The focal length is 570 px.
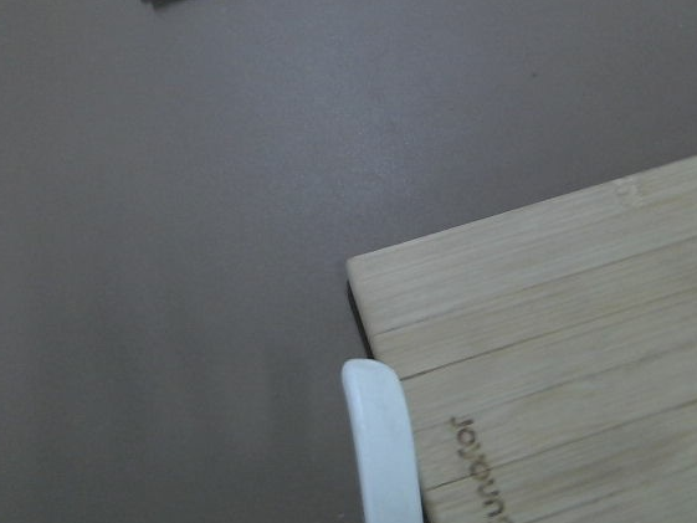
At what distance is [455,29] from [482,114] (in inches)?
2.68

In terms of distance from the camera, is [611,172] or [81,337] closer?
[81,337]

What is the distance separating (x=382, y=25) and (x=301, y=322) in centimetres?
20.1

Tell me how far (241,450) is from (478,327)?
0.119m

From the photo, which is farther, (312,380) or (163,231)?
(163,231)

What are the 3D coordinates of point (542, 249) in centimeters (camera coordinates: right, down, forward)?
(9.1, -0.6, 27.1)

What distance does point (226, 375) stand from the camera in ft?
0.889

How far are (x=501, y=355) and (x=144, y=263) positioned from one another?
0.183m

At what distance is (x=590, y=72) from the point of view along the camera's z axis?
13.22 inches

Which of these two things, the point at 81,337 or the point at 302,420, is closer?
the point at 302,420

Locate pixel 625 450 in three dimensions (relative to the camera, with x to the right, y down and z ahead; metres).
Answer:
(0.111, 0.076, 0.232)

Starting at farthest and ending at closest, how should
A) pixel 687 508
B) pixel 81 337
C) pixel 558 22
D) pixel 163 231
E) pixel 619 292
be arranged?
pixel 558 22 → pixel 163 231 → pixel 81 337 → pixel 619 292 → pixel 687 508

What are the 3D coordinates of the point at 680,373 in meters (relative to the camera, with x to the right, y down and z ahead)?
(0.140, 0.047, 0.243)

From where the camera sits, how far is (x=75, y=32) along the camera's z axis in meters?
0.371

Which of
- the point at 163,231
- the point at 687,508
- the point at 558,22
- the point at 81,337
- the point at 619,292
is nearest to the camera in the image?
the point at 687,508

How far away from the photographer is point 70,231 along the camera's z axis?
1.011 feet

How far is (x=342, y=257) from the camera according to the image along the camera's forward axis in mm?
293

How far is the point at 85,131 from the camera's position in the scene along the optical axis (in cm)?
33.7

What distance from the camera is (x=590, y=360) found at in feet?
0.812

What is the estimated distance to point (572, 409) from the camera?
240 millimetres

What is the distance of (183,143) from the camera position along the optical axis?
329mm

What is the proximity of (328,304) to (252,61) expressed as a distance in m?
0.169

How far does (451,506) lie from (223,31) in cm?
30.5
